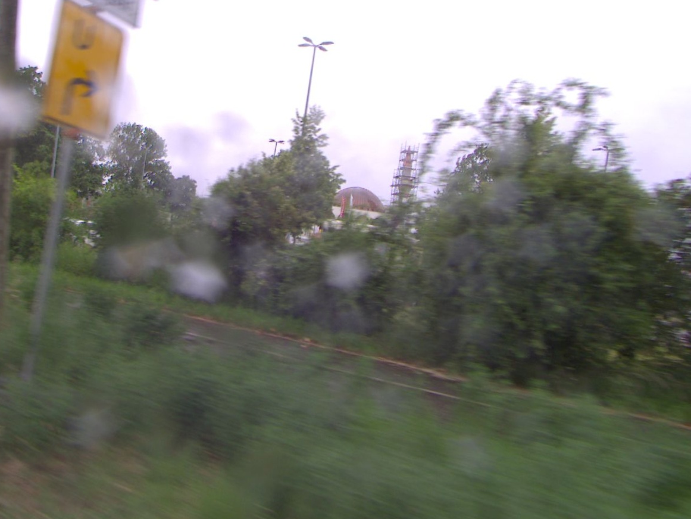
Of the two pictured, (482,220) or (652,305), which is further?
(652,305)

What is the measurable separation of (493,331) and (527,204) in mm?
1702

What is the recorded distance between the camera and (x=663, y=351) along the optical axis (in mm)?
11081

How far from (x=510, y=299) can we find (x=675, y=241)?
113 inches

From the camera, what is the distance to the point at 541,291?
26.3 feet

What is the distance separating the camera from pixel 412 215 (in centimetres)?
1107

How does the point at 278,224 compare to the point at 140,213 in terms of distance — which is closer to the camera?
the point at 278,224

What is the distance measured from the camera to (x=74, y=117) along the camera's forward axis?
346 centimetres

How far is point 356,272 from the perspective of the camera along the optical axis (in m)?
11.4

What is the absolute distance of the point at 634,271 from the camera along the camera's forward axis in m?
8.11

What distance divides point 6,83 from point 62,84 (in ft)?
7.40

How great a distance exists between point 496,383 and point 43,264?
11973 mm

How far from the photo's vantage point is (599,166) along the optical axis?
9.08 m

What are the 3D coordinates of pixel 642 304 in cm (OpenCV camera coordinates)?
(456, 68, 988)

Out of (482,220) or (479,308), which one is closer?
(479,308)

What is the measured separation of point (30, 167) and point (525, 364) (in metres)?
15.5

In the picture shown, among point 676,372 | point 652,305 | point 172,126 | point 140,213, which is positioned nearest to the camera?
point 172,126

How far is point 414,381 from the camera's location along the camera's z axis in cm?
805

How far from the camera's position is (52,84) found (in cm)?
331

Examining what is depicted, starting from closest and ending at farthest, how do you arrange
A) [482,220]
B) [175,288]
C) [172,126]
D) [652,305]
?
[172,126]
[482,220]
[652,305]
[175,288]

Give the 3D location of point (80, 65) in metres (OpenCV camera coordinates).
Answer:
(-1.64, -1.16, 3.46)

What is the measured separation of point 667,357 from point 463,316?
3439 mm

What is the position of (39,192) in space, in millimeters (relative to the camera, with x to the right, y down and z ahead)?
(-8785, -1863, 15884)
